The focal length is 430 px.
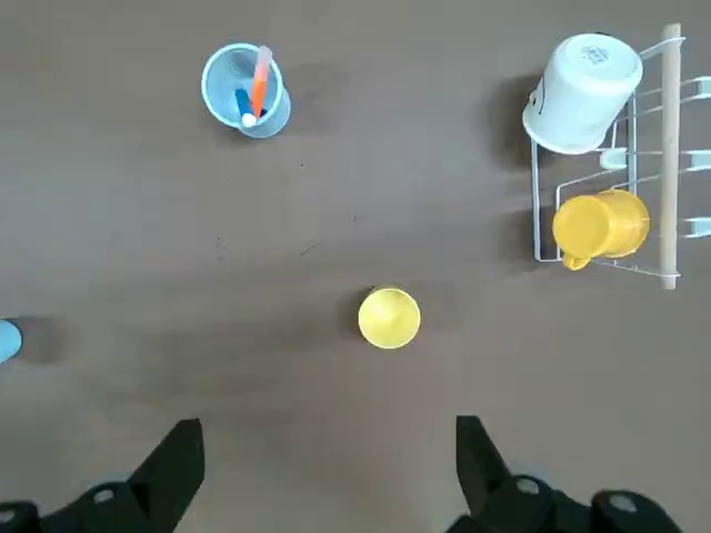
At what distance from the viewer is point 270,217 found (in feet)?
1.946

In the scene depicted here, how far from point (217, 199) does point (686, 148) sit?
24.93 inches

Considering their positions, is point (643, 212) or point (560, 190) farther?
point (560, 190)

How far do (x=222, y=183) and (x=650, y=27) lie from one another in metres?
0.591

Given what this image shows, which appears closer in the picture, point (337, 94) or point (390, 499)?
point (337, 94)

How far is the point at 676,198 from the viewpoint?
41.7 cm

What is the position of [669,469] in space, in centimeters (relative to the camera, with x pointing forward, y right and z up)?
(64.4, 47.1, -30.3)

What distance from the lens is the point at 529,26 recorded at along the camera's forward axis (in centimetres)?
54.7

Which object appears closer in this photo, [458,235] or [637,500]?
[637,500]

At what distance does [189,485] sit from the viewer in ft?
0.421

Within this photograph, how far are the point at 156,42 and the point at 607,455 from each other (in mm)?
866

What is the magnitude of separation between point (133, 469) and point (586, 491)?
69.6cm

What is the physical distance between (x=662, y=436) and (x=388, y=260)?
490 mm

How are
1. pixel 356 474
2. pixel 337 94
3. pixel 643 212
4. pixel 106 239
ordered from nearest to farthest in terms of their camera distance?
pixel 643 212 < pixel 337 94 < pixel 106 239 < pixel 356 474

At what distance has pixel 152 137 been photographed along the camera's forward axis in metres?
0.577

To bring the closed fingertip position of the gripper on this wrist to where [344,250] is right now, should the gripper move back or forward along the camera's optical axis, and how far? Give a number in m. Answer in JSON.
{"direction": "forward", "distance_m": 0.444}

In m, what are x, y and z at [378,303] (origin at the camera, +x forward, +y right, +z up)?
(0.535, 0.026, -0.044)

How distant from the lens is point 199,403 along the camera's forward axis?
640 mm

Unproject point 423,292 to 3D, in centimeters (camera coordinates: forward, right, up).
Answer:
(60.7, 9.4, -3.4)

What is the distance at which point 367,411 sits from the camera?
0.638 meters

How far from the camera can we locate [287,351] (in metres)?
0.625

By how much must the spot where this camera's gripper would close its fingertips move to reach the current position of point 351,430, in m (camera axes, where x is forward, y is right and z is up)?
(0.488, 0.001, -0.188)

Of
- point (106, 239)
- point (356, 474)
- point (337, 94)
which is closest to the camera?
point (337, 94)

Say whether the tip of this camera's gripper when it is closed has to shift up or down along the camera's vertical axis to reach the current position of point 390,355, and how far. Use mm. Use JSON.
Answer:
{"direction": "down", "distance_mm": 72}

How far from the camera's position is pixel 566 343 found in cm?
61.5

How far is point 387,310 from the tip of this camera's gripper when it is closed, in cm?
38.5

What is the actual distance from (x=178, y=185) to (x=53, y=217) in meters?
0.184
